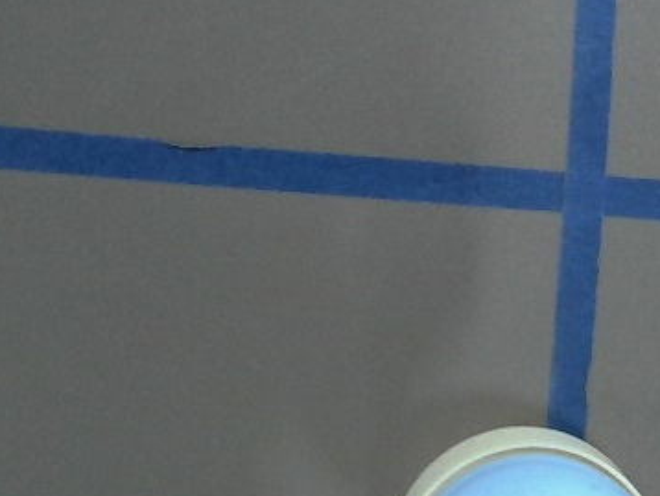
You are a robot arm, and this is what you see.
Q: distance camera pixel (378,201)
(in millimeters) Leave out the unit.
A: 201
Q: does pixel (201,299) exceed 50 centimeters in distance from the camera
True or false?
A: false
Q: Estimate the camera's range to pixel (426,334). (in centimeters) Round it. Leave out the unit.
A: 20
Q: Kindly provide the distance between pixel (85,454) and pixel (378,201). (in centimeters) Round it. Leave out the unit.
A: 9
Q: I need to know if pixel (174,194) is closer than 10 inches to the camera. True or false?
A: true
